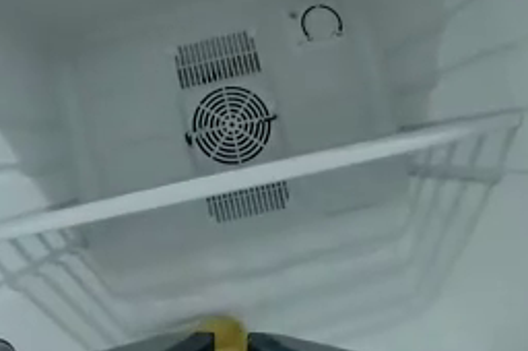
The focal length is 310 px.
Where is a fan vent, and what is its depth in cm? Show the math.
Pixel: (234, 120)
Opposite edges: (203, 97), (259, 153)
Size in the image = sqrt((259 - 203)^2 + (153 - 97)^2) = 79 px
Physical size: about 8.4 cm
Depth = focal length * physical size / size in the image = 310 * 8.4 / 79 = 33.0 cm
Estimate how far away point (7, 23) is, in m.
0.225
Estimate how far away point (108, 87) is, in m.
0.330
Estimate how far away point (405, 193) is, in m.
0.322
